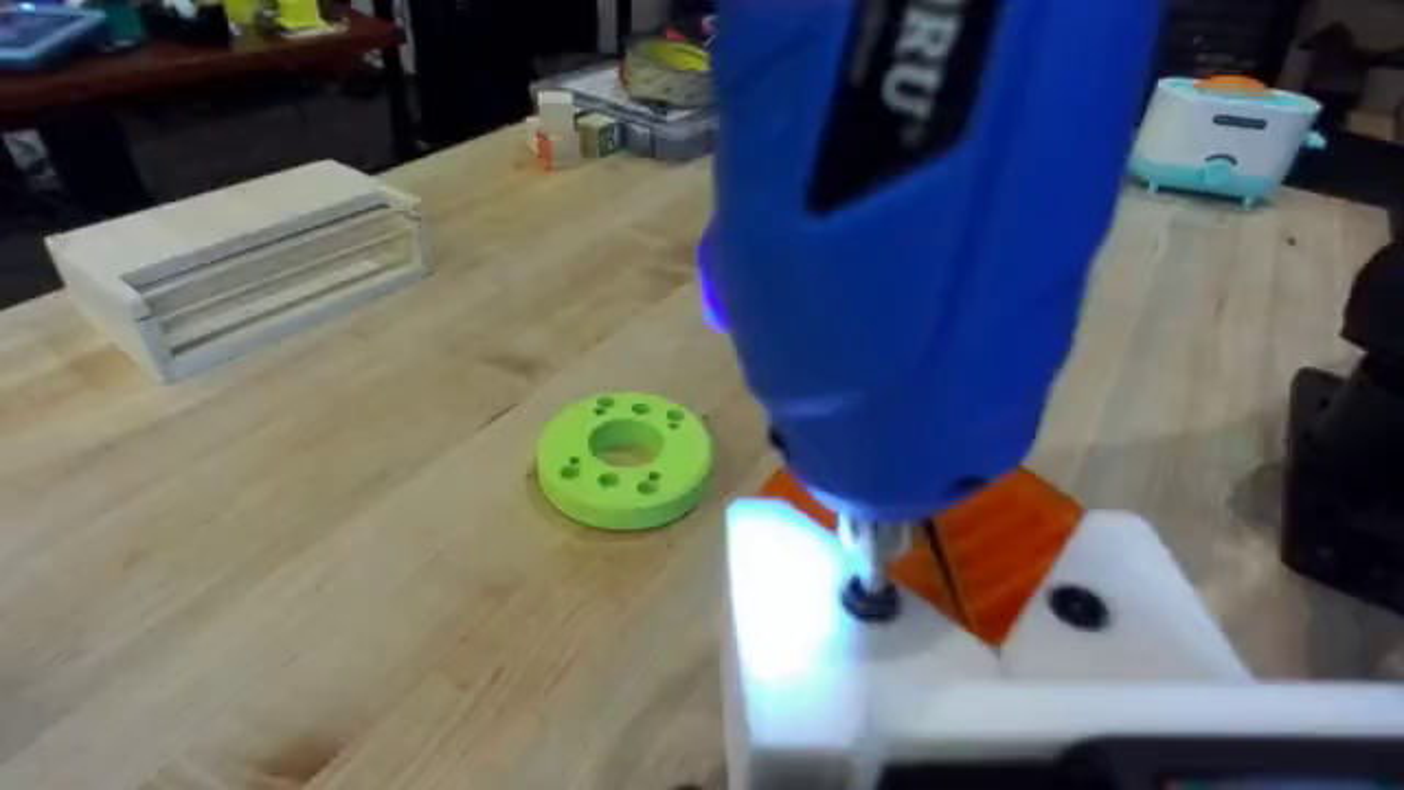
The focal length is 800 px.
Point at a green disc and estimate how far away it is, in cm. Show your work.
Location: (626, 442)
Edges: (536, 461), (711, 461)
Size in the image = 711 - 536 = 175 px
Physical size ≈ 8.6 cm
Depth = focal length × physical size / size in the image = 800 × 8.6 / 175 = 39.3 cm
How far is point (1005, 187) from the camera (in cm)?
7.3
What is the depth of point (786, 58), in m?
0.075
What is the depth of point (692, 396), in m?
0.466
